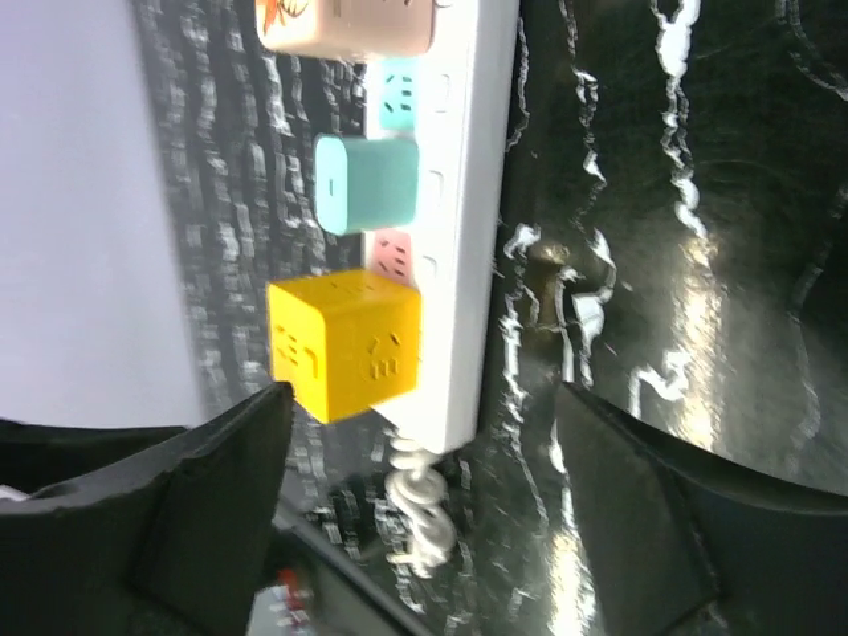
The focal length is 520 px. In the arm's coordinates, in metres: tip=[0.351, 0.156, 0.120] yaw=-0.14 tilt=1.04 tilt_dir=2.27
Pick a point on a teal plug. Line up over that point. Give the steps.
Teal plug: pixel (367, 182)
Where the gripper would land: (634, 327)
Error right in the image ~ -0.097 m
Error up in the image ~ 0.059 m
Image right, in the arm's axes = (cos(yaw), sin(yaw)) = (cos(-0.14), sin(-0.14)) = (0.990, -0.140)
Image up, in the arm's axes = (-sin(yaw), cos(yaw)) = (0.140, 0.990)
Move = error right * image right + error up * image up = -0.097 * (0.990, -0.140) + 0.059 * (0.140, 0.990) = (-0.088, 0.072) m
Target = tip + move = (0.351, 0.156) + (-0.088, 0.072) = (0.263, 0.228) m
Distance to move = sqrt((-0.088)**2 + 0.072**2) = 0.114 m
Lined up to begin with (within 0.02 m)? 0.114 >= 0.02, so no
